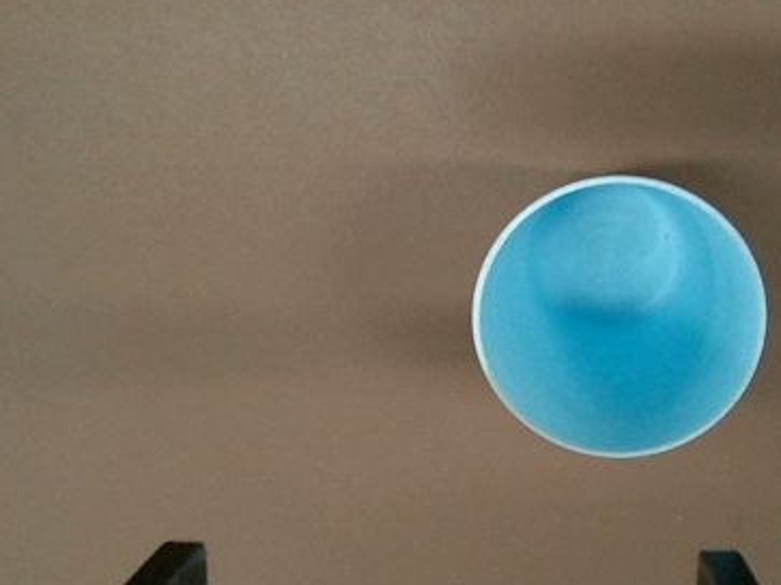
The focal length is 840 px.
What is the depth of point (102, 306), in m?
0.32
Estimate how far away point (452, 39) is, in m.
0.28
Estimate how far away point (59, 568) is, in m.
0.35
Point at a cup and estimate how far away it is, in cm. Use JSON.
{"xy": [620, 315], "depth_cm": 30.0}
